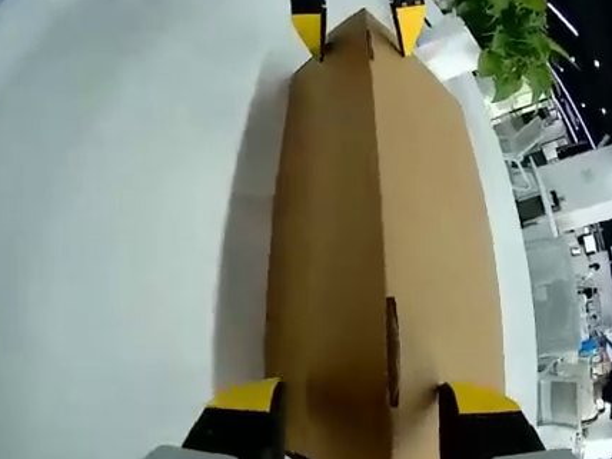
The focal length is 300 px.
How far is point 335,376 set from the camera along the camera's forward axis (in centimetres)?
11.7

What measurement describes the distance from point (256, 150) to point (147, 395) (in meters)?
0.169

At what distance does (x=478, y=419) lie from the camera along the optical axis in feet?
0.222

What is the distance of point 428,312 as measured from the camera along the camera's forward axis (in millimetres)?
123

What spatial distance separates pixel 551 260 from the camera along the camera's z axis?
2.895 ft

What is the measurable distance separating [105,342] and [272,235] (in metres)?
0.121

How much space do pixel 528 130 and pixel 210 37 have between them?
2.666m

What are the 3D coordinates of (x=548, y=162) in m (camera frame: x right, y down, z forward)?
(4.261, -1.328, 4.040)

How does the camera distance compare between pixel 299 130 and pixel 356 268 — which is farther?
pixel 299 130

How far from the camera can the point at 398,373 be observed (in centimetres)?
10.0

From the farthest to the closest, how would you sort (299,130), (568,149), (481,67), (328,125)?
(568,149), (481,67), (299,130), (328,125)

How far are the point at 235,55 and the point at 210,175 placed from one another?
11.9 cm

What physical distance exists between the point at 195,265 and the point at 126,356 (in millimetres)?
64

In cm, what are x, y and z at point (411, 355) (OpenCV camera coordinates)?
(4.1, 5.0, 10.7)

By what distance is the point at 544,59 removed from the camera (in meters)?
0.407

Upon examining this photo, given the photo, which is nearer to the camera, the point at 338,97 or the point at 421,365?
the point at 421,365

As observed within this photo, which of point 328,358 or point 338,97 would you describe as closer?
point 328,358

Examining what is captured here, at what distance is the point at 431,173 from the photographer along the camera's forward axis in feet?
0.536

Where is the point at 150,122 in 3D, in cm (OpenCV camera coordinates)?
(-9.8, -6.7, 16.2)

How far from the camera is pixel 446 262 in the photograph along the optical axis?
0.146m

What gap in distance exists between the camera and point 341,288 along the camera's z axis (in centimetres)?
12.9

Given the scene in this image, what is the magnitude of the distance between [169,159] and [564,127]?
6399 millimetres

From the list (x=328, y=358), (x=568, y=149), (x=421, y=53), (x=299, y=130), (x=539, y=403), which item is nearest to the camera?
(x=328, y=358)
